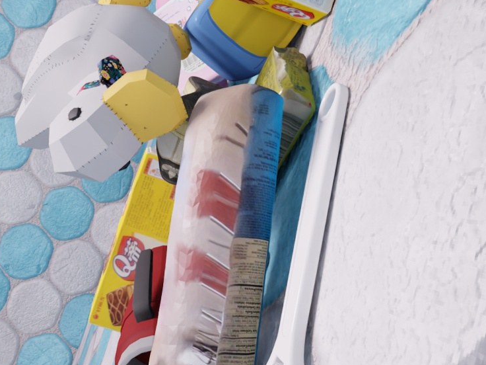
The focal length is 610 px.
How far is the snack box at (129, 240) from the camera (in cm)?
78.3
